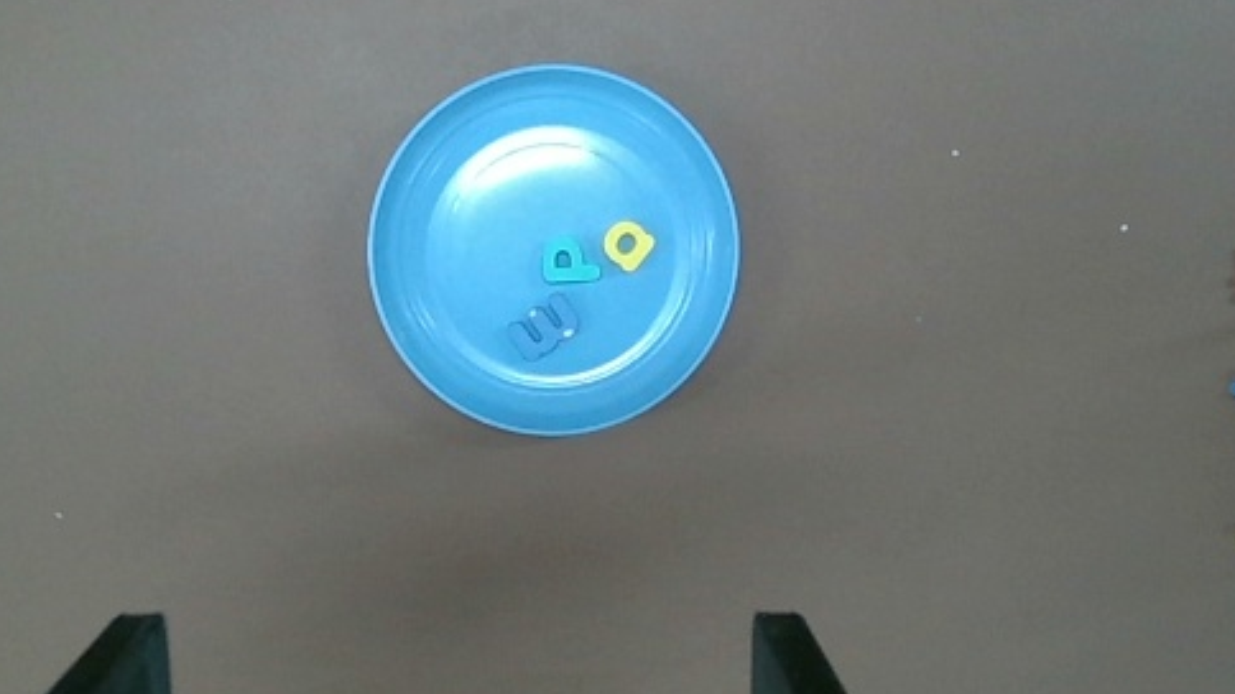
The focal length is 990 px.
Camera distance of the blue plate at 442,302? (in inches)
21.3 in
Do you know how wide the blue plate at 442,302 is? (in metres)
0.197 m
